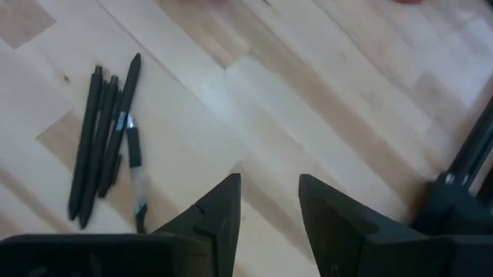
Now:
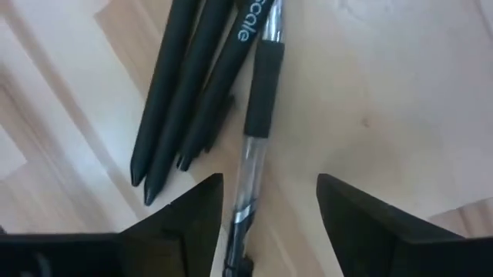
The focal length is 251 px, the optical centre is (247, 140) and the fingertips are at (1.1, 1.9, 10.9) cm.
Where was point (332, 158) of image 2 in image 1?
[165, 155]
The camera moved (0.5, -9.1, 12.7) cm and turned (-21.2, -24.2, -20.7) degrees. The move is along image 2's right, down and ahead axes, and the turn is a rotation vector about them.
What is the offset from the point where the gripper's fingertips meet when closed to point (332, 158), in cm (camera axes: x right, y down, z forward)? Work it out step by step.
Same point in image 1: (165, 155)
Lens distortion: small
Without the rotation = (165, 155) rotated by (21.2, 24.2, 20.7) degrees = (289, 50)
Shift in y = 50 - 158 = -108 px
Pixels from centre = 50 - 140 = -90 px
Depth = (focal length × move down - pixels from centre × move ahead) / shift = (251 × (-9.1) - (-90) × 12.7) / (-108) = (-2284.1 - (-1143)) / (-108) = -1141.1 / (-108) = 10.6 cm
Right of the camera = (x - centre x) × depth / focal length = (332 - 247) × 10.6 / 251 = 3.6 cm
Down from the camera = (y - centre y) × depth / focal length = (158 - 140) × 10.6 / 251 = 0.8 cm
Offset = (right, down, depth) - fingertips = (3.6, 0.8, 10.6) - (1.1, 1.9, 10.9) = (2.5, -1.1, -0.3) cm
Between the fingers? maybe
